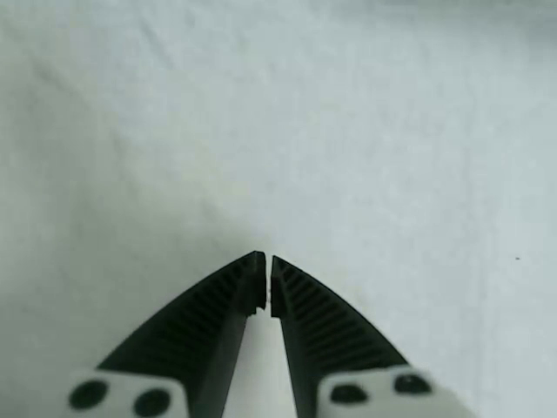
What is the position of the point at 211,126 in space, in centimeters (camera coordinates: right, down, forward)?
(-2.8, -3.0, 14.4)

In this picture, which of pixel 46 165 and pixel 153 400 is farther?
pixel 46 165

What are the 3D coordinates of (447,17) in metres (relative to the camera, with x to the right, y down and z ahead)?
(0.062, -0.074, 0.153)

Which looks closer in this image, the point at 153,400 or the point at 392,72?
the point at 153,400

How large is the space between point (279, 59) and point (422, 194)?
2.89 inches

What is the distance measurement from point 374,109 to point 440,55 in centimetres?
3.4

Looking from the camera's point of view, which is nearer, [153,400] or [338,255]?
[153,400]

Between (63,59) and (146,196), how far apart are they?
60 mm

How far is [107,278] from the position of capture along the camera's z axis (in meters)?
0.137

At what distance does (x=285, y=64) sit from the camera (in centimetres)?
14.8

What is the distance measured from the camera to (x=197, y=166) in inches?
5.61

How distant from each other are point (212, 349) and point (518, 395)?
0.114 metres

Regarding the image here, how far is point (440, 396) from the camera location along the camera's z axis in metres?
0.075

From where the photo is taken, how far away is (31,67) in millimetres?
144

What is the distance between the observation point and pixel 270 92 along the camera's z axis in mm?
147

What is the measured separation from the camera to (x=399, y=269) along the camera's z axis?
0.141m

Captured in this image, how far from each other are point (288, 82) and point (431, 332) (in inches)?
4.10

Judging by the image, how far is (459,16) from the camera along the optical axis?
15.3 cm

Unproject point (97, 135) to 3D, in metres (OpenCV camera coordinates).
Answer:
(-0.069, -0.027, 0.142)

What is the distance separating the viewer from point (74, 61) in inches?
5.72
